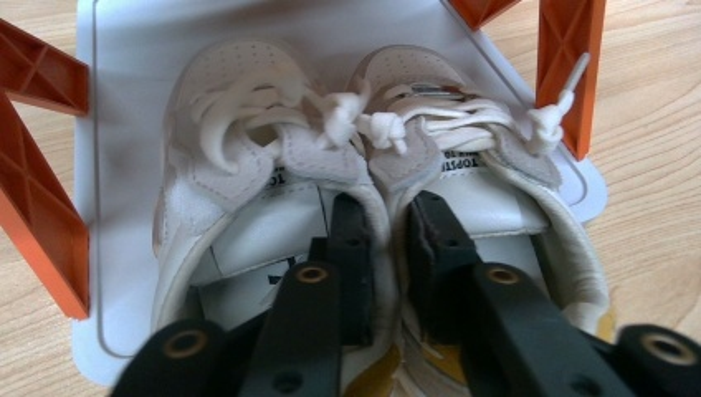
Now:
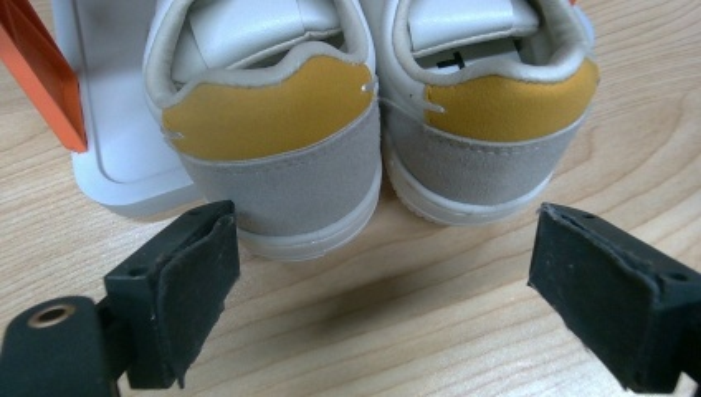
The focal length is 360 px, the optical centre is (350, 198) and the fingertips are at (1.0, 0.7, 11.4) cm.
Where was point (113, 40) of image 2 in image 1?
[128, 187]
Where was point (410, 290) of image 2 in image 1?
out of view
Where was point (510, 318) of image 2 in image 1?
out of view
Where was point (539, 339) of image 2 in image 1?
out of view
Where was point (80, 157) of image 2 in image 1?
[79, 326]
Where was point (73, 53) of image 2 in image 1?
[88, 203]
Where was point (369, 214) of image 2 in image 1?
out of view
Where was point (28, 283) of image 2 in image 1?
out of view
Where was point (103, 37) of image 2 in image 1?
[119, 183]
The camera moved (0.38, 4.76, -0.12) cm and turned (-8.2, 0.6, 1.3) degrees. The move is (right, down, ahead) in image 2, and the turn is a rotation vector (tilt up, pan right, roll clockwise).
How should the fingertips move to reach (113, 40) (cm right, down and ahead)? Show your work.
Same point in image 1: (128, 187)
Lens distortion: small
With the camera's turn undone = (128, 187) rotated by (8.2, -0.6, -1.3) degrees = (119, 140)
Shift in y = 140 − 40 = 100 px
Pixels from centre = 140 − 198 = -58 px
Depth = (focal length × move down − pixels from centre × move ahead) ÷ shift = (360 × 4.76 − (-58) × (-0.12)) ÷ 100 = (1713.6 − 6.96) ÷ 100 = 1706.64 ÷ 100 = 17.1 cm
Right of the camera ≈ -11.5 cm
Down from the camera ≈ -7.6 cm
From the fingertips = (right, down, depth) − fingertips = (-11.5, -7.6, 17.1) − (1.0, 0.7, 11.4) = (-12.5, -8.3, 5.7) cm
Between the fingers? no
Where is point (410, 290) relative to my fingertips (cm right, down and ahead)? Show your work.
Same point in image 1: out of view, so can't triangulate
Depth by eye ≈ 13.8 cm
Right of the camera = (x − centre x) × depth ÷ focal length = (410 − 350) × 13.8 ÷ 360 = 2.3 cm
Down from the camera = (y − centre y) × depth ÷ focal length = (290 − 198) × 13.8 ÷ 360 = 3.5 cm
From the fingertips = (right, down, depth) − fingertips = (2.3, 3.5, 13.8) − (1.0, 0.7, 11.4) = (1.3, 2.8, 2.4) cm
Between the fingers? no
